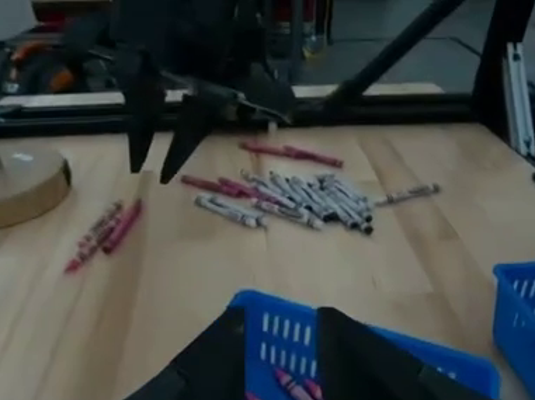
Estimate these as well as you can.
**Question:** Find the offset of the pink crayon at 295,388 from the fingertip point, expressed in the gripper frame. In cm, please.
**Answer:** 2.0 cm to the right, 12.5 cm down and 14.5 cm forward.

**Question:** Is 12 cm more than the distance from the fingertips to the blue tray at 280,330?
**Answer:** No.

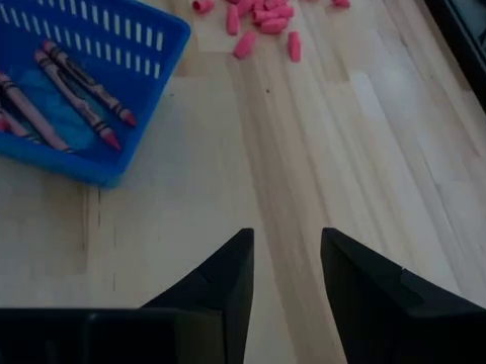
**Question:** Find the offset of the crayon at 98,125 from the fingertip point, expressed in the gripper frame. In cm, please.
**Answer:** 11.5 cm to the left, 1.6 cm up and 11.7 cm forward.

**Question:** Is 10 cm more than the distance from the fingertips to the blue tray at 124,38?
**Answer:** No.

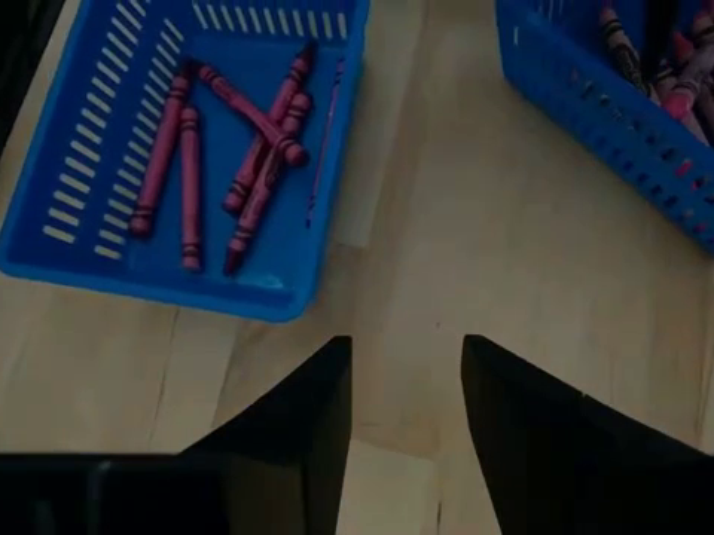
**Question:** Find the offset of the maroon crayon at 143,217 from the fingertip point, expressed in the gripper frame. In cm, please.
**Answer:** 11.0 cm to the left, 0.2 cm up and 11.5 cm forward.

**Question:** Is 5.3 cm more than the distance from the fingertips to the red crayon at 295,155?
**Answer:** No.

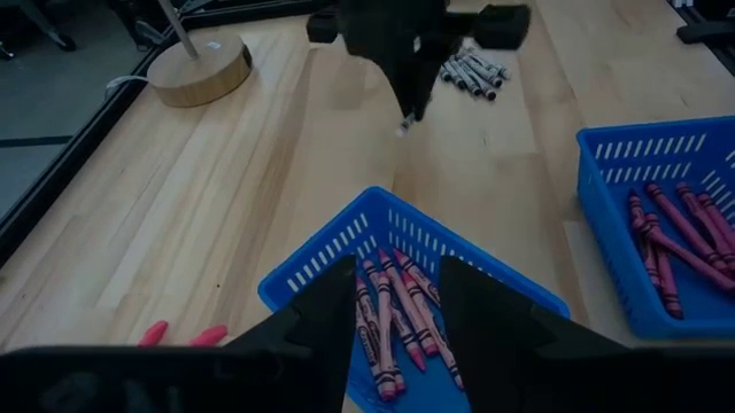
**Question:** Find the offset of the blue tray at 667,153 from the fingertip point, expressed in the gripper frame. In cm, please.
**Answer:** 21.7 cm to the right, 0.0 cm up and 18.4 cm forward.

**Question:** Is 30 cm more than the distance from the fingertips to the central blue basket at 379,223?
**Answer:** Yes.

